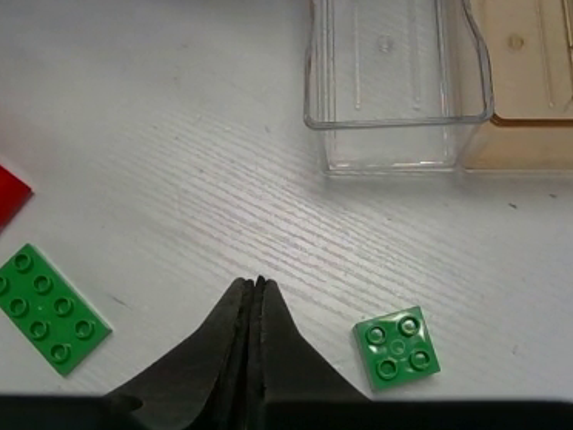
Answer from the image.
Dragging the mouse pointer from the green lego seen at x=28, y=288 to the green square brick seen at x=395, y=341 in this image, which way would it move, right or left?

right

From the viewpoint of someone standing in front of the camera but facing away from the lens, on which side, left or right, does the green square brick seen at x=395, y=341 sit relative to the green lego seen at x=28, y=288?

right

